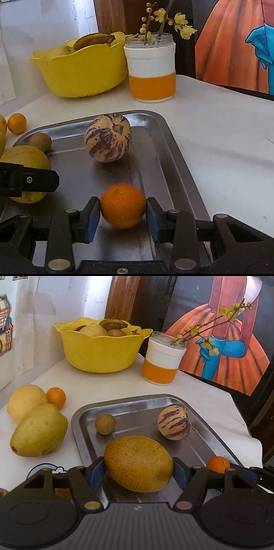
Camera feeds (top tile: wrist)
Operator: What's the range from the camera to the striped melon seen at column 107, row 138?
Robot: That's 203 mm.
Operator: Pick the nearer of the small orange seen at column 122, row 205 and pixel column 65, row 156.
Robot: That's the small orange seen at column 122, row 205.
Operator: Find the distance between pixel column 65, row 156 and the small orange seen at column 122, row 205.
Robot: Straight line: 145 mm.
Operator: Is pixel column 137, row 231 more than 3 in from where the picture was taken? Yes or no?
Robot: Yes
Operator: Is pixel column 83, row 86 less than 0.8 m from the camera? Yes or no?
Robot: Yes
